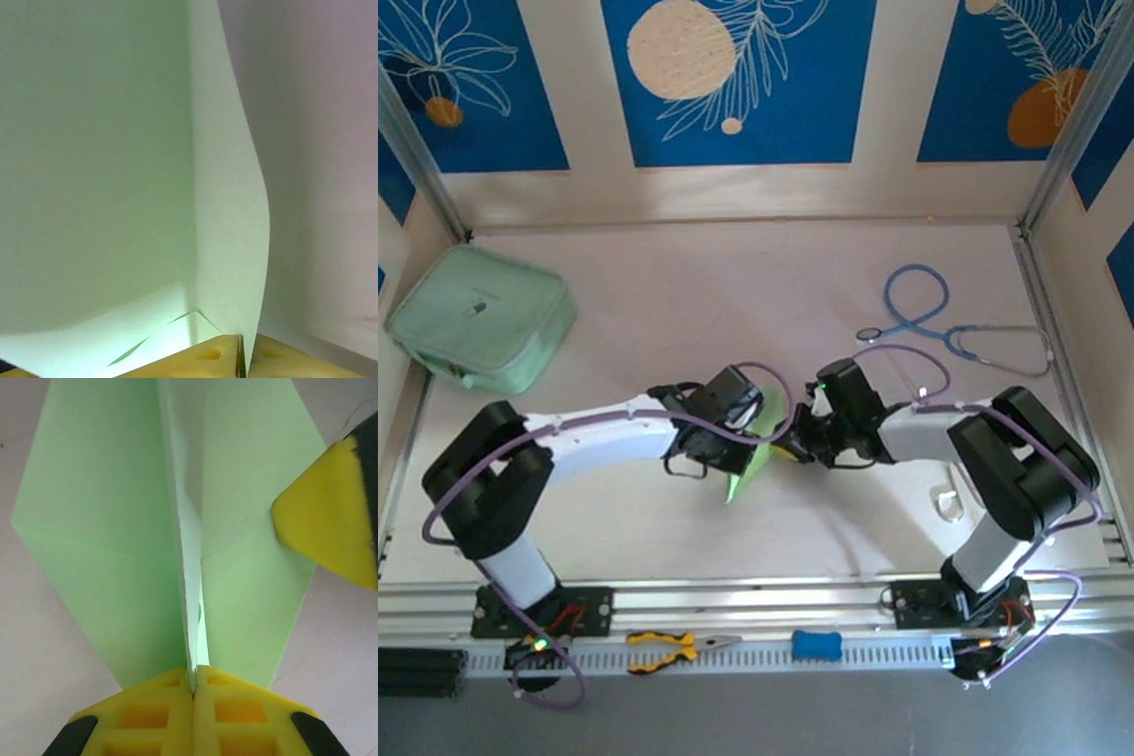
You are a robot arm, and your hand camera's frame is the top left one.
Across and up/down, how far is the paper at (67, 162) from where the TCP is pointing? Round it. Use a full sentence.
The gripper is lined up with the paper at (67, 162) once it moves 2in left and 2in up.
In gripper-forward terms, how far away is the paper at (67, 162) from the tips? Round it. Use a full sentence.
Depth-wise, along the approach, the paper at (67, 162) lies in front of the fingers by 1in.
